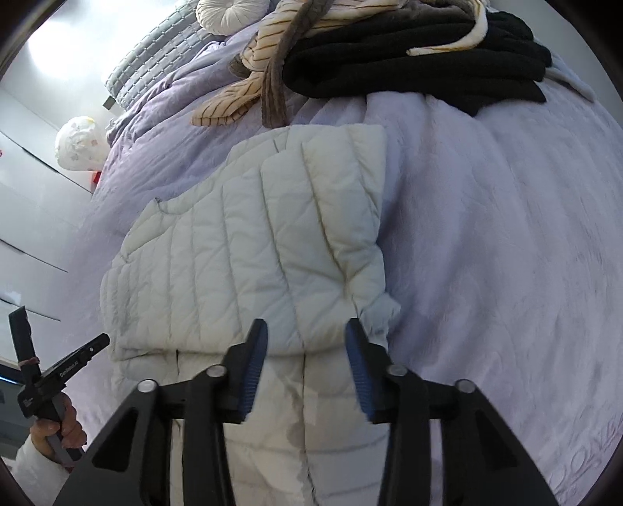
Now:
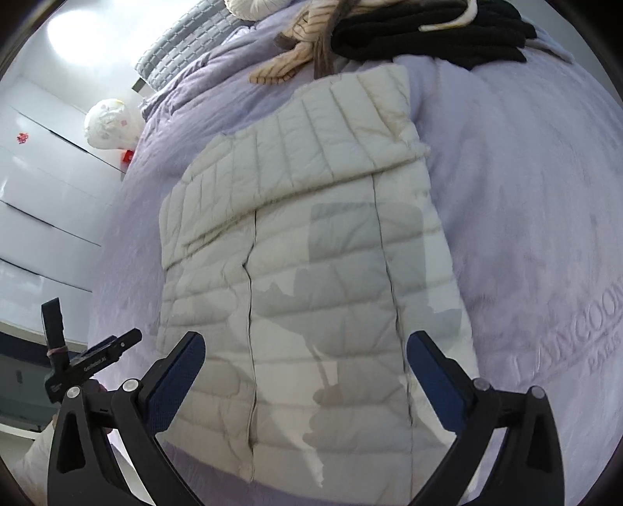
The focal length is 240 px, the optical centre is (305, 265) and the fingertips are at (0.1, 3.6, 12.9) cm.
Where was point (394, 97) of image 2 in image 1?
[353, 206]
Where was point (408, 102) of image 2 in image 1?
[378, 204]
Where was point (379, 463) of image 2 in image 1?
out of view
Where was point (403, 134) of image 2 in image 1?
[359, 280]
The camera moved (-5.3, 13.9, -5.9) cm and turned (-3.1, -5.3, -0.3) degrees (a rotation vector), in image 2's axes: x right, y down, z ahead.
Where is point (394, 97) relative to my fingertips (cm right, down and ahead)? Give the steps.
In image 1: (353, 206)
Lens distortion: too large to triangulate
Depth by eye ≈ 21.0 cm
Right of the camera ≈ 10.1 cm
Down from the camera ≈ -19.2 cm
Offset = (right, down, depth) − fingertips = (10.1, -19.2, 21.0) − (0.1, 3.6, 12.9) = (10.0, -22.8, 8.1) cm
Between the fingers? no
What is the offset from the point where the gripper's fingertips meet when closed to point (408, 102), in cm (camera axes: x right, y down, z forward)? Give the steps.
In image 1: (378, 204)
Lens distortion: too large to triangulate
Depth by eye ≈ 20.5 cm
Right of the camera ≈ 11.6 cm
Down from the camera ≈ -18.4 cm
Offset = (right, down, depth) − fingertips = (11.6, -18.4, 20.5) − (0.1, 3.6, 12.9) = (11.5, -22.0, 7.6) cm
Between the fingers? no
